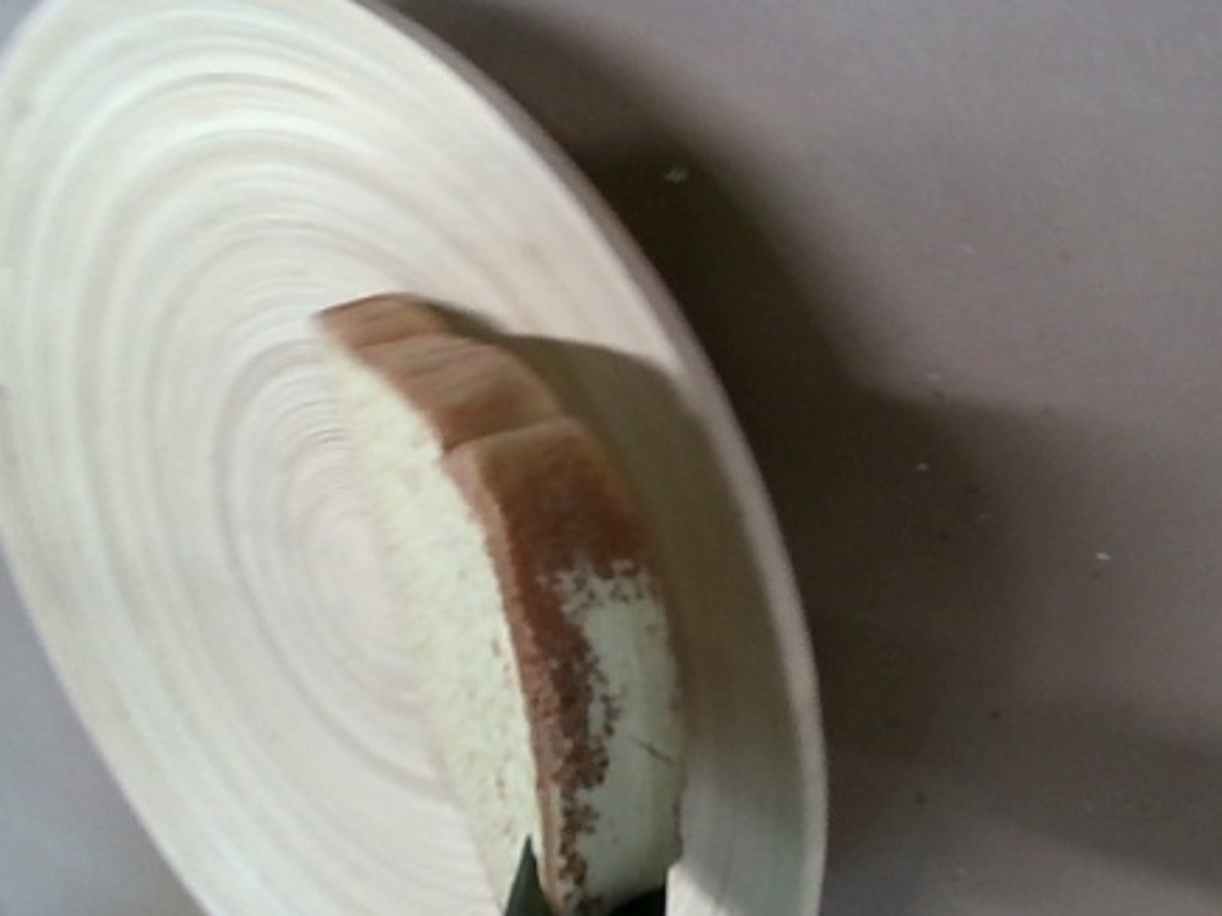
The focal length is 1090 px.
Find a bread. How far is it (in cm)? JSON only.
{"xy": [532, 611], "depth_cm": 12.2}
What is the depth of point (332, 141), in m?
0.217
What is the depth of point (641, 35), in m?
0.201
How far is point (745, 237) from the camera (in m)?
0.202
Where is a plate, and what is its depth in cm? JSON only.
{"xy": [220, 147], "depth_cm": 24.0}
